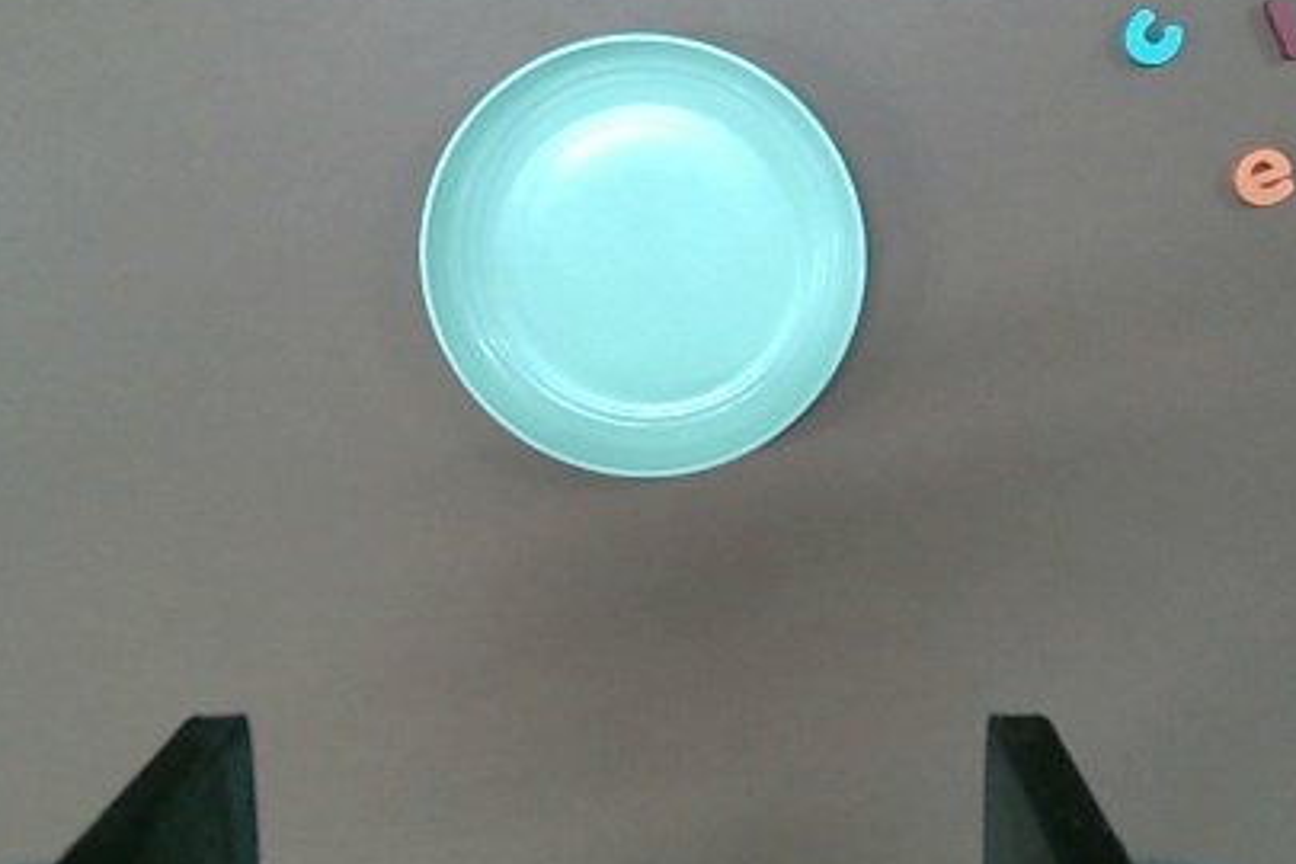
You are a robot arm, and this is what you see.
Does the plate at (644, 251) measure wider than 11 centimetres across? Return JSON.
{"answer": true}

